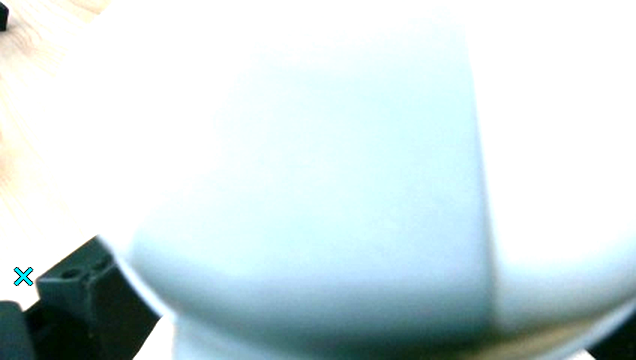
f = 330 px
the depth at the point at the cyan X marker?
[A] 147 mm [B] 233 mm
A
